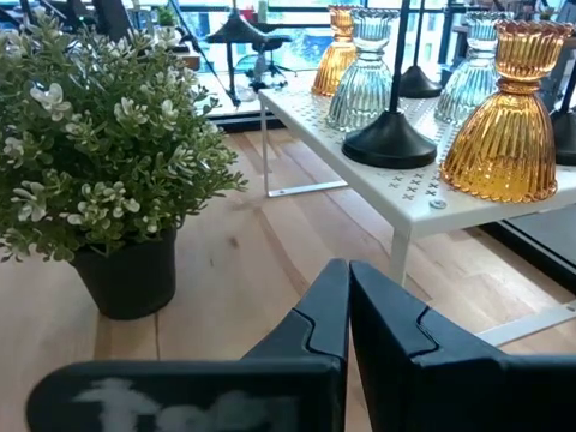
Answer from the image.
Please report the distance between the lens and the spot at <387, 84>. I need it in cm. 32.2 cm.
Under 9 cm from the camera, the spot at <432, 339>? Yes.
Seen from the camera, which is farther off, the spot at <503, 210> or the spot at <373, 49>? The spot at <373, 49>.
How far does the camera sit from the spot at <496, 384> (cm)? 3.7 cm.
